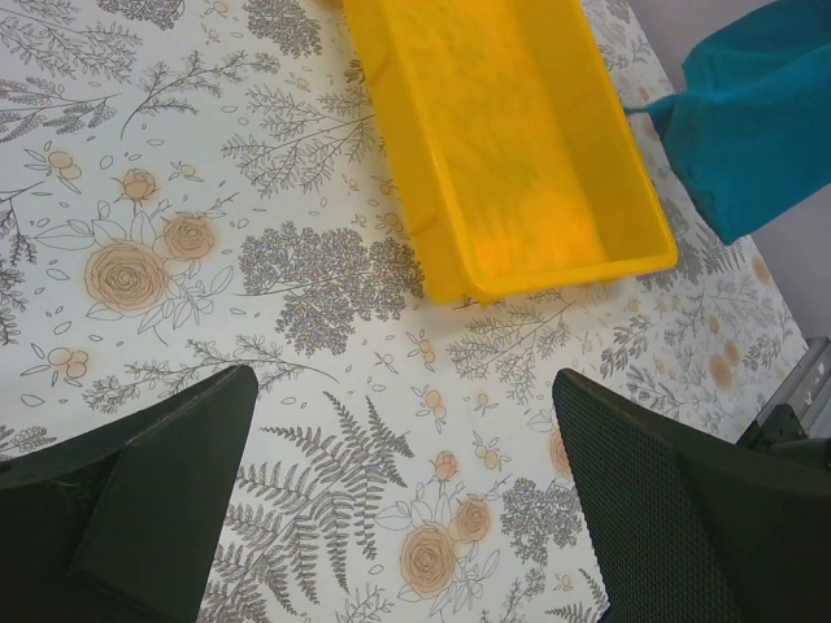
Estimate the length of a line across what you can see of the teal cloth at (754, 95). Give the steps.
Actual span ≈ 17.0 cm
Opposite edges: (715, 34), (816, 190)
Apparent span = √((816 - 715)² + (190 - 34)²) = 186 px
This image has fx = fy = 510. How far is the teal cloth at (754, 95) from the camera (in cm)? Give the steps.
Depth = focal length × actual span / apparent span = 510 × 17.0 / 186 = 46.6 cm
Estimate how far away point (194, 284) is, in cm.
28.5
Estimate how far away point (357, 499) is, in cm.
29.7
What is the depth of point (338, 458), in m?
0.298
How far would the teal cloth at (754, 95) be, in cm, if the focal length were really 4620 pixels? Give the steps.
Depth = focal length × actual span / apparent span = 4620 × 17.0 / 186 = 422.3 cm
